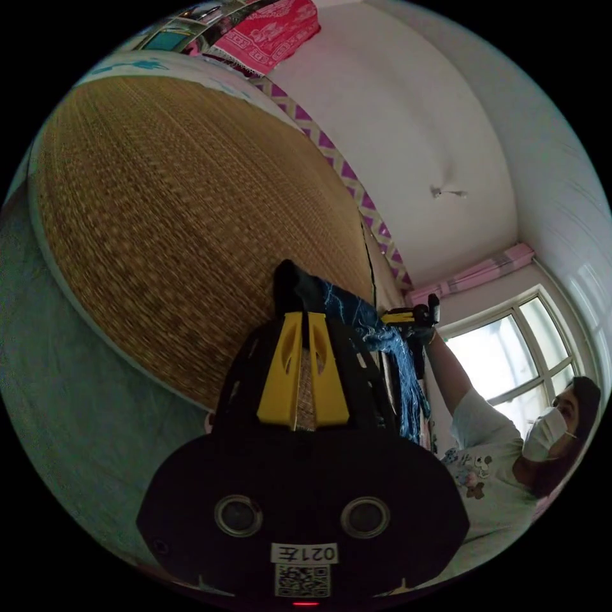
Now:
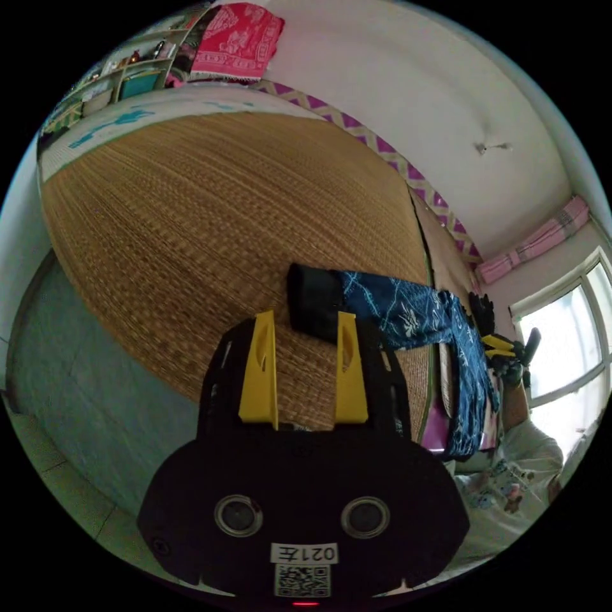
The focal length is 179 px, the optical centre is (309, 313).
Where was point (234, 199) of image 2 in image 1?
[229, 170]
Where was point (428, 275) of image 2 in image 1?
[372, 289]
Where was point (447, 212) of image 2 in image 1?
[389, 242]
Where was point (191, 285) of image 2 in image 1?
[182, 230]
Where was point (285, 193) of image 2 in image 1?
[271, 183]
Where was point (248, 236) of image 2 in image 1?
[241, 206]
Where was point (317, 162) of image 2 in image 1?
[296, 168]
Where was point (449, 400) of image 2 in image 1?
[392, 397]
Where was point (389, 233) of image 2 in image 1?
[346, 246]
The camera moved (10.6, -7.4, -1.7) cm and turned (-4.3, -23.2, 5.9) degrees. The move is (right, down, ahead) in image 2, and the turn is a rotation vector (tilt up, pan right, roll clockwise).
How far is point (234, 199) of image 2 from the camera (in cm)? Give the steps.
Same point in image 1: (229, 170)
Lens distortion: too large to triangulate
Depth by eye ≈ 39.0 cm
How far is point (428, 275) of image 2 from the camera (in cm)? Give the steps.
Same point in image 1: (372, 289)
Lens distortion: too large to triangulate
Depth by eye ≈ 78.9 cm
